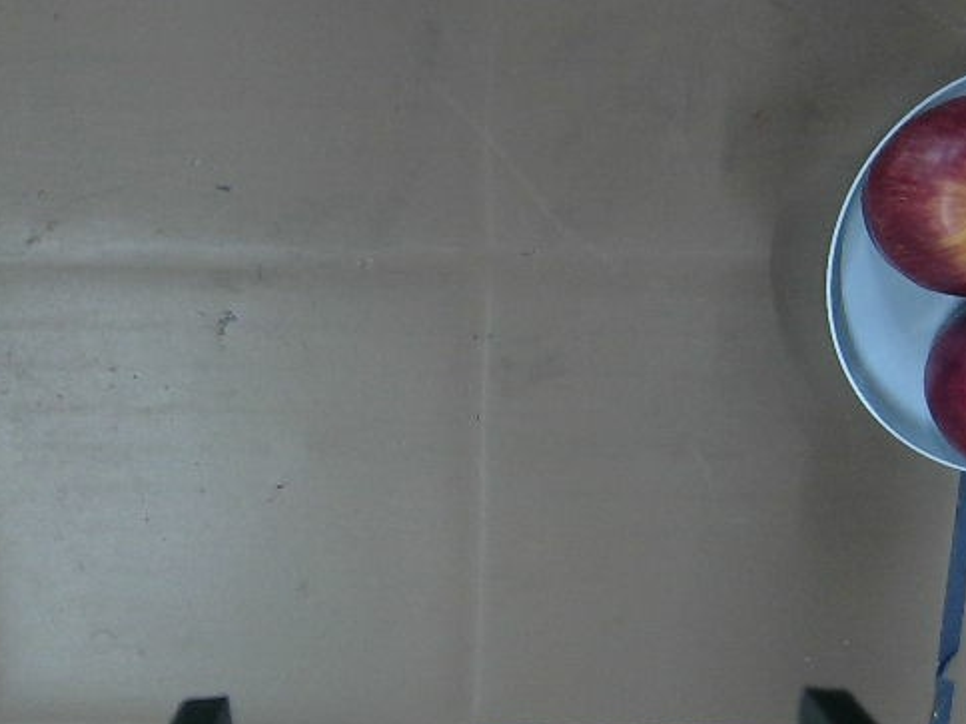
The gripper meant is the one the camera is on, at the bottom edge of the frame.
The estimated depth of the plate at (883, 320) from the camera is 407 millimeters.
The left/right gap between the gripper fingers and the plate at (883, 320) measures 180 millimeters right.
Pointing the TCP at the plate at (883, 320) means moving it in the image up.
